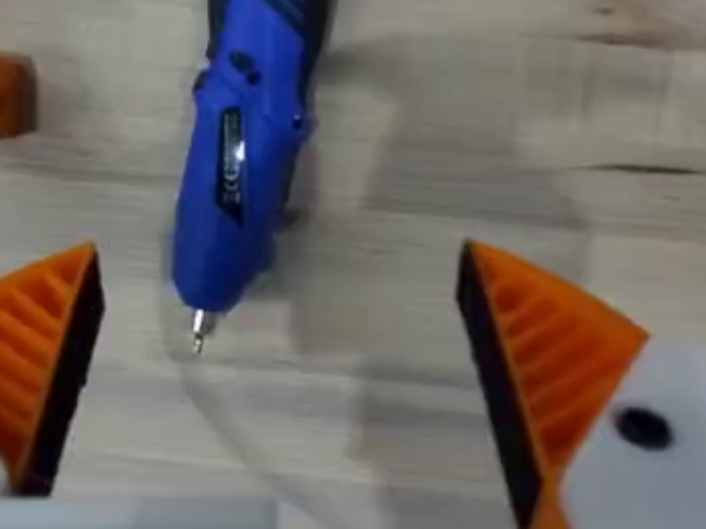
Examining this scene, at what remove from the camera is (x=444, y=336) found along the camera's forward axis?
393 millimetres

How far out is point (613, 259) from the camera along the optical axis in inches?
15.38

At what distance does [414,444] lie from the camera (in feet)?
1.322

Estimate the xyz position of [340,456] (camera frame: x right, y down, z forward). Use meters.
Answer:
(-0.007, 0.101, 0.402)

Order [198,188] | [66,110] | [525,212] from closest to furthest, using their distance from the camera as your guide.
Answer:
1. [198,188]
2. [66,110]
3. [525,212]

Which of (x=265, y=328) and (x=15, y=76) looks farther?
(x=265, y=328)

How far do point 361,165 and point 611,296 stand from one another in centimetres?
14.2

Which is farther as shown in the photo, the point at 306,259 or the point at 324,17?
the point at 306,259

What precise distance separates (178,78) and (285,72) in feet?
0.215

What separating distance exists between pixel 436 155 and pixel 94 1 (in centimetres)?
18.5

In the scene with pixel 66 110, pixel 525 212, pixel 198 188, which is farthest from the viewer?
pixel 525 212

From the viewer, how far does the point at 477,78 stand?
36.9 centimetres

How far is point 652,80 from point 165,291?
262 mm

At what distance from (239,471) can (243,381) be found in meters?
0.050

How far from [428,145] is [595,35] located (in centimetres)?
9.4

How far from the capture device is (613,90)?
1.230 ft

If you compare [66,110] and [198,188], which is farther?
[66,110]

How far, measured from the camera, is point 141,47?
35.4cm

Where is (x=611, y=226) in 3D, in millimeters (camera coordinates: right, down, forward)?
(127, -19, 388)

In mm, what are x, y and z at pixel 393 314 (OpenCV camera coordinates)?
(20, 25, 389)

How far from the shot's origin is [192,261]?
0.333 meters

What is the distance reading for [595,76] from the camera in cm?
37.3

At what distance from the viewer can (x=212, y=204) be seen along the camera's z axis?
32.8 centimetres
